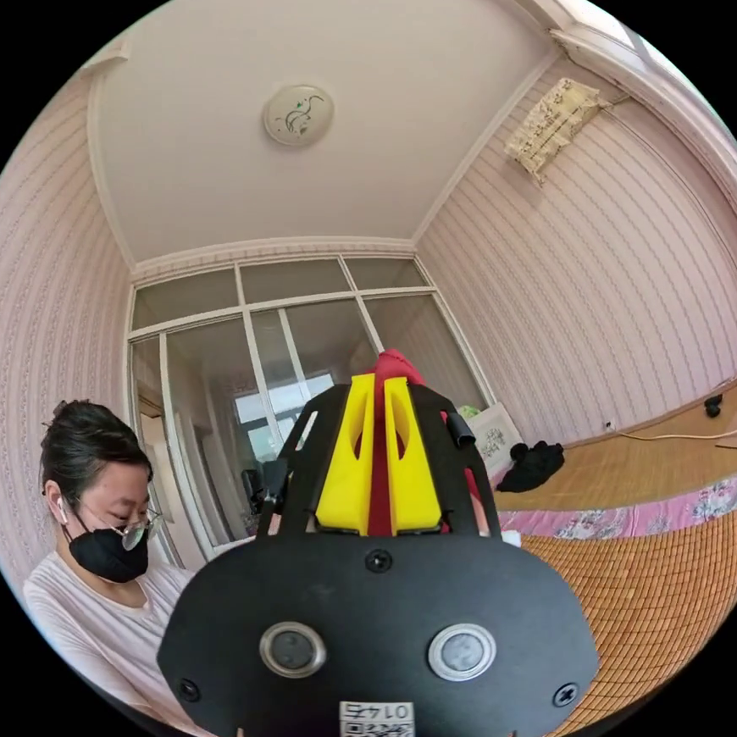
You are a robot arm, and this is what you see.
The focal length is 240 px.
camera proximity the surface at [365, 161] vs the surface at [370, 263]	surface at [365, 161]
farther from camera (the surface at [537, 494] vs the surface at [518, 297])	surface at [518, 297]
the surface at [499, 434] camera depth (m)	2.03
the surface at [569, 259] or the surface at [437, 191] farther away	surface at [437, 191]
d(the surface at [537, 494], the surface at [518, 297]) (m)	1.63
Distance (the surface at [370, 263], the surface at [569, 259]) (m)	1.98
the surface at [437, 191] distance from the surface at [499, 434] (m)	2.56
